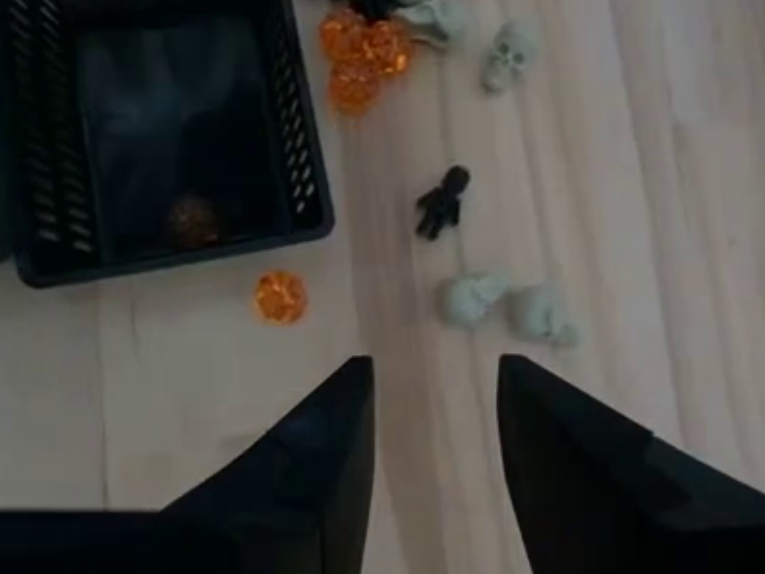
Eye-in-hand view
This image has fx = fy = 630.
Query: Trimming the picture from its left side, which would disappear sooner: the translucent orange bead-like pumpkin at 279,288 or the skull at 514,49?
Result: The translucent orange bead-like pumpkin
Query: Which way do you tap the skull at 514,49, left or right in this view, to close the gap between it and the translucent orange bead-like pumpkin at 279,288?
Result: Left
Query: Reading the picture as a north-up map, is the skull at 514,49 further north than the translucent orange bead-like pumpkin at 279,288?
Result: Yes
